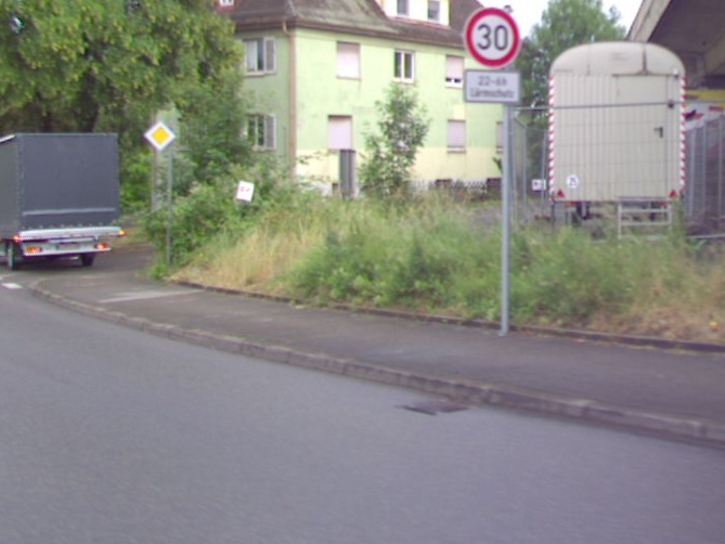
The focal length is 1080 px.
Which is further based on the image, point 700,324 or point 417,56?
point 417,56

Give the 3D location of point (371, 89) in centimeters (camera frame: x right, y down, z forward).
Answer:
(41, -726, 4462)

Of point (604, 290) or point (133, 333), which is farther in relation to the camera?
point (133, 333)

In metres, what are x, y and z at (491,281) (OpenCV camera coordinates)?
(1.42, 0.10, 11.84)

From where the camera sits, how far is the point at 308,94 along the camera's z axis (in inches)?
1659

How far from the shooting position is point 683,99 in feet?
52.8

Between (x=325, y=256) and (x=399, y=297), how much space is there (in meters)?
1.90

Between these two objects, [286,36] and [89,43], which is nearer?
[89,43]

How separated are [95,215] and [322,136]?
15.9m

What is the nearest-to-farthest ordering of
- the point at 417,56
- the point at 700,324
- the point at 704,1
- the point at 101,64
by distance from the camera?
the point at 700,324 → the point at 704,1 → the point at 101,64 → the point at 417,56

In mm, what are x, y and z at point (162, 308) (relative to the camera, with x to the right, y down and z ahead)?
(-2692, 465, 15894)

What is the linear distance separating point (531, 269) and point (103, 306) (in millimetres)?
7482

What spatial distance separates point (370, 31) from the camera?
43971 mm

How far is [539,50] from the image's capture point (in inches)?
1965

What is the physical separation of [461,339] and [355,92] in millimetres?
34191

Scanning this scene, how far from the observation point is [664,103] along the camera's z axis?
551 inches

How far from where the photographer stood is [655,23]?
31742mm

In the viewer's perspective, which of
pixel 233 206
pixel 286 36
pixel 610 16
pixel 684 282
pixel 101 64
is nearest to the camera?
pixel 684 282

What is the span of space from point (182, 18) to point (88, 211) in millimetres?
8729

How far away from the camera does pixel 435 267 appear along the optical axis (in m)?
12.7

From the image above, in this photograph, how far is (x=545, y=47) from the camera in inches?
2039

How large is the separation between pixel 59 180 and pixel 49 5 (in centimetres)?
693

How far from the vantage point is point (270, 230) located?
19.4m
